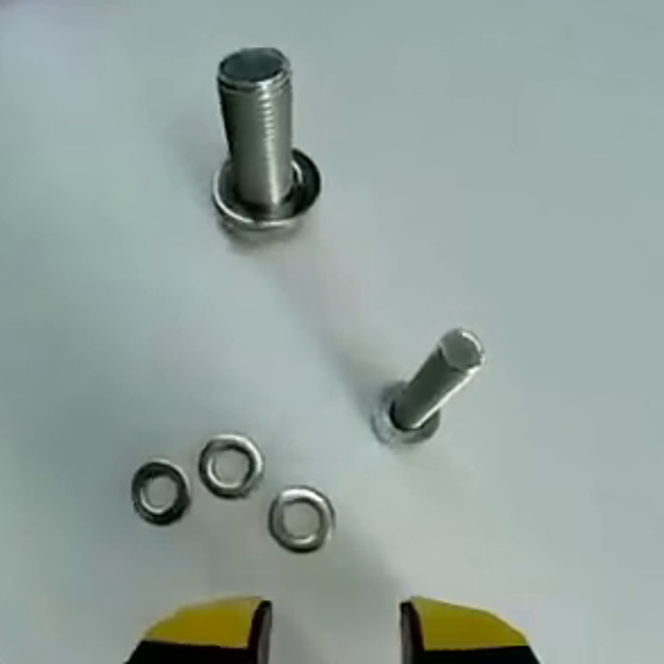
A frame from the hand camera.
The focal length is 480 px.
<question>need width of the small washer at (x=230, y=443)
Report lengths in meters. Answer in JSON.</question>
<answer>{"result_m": 0.019}</answer>
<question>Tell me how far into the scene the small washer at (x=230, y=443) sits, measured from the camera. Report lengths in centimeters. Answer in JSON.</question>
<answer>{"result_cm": 14.3}</answer>
